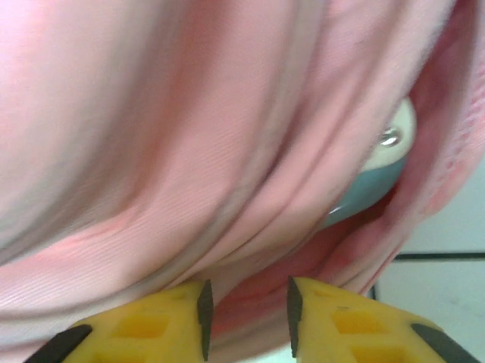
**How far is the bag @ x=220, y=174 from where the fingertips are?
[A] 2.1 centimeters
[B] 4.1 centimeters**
[B] 4.1 centimeters

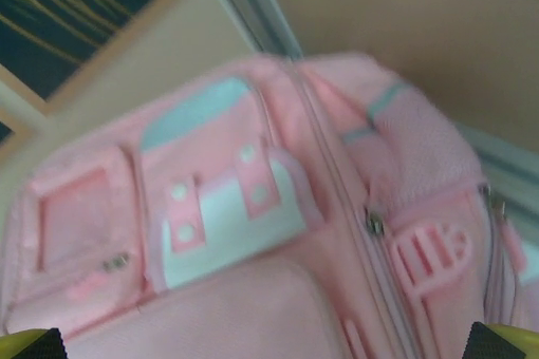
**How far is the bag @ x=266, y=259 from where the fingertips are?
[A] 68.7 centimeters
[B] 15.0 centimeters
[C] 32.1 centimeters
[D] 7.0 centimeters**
[B] 15.0 centimeters

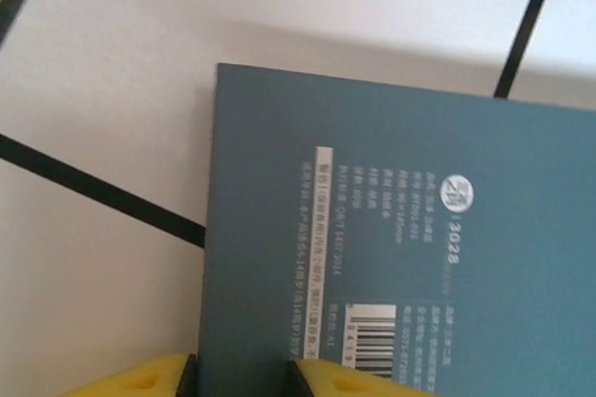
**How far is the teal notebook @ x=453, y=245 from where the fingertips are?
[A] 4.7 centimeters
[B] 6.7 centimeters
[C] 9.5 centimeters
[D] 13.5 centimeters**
[A] 4.7 centimeters

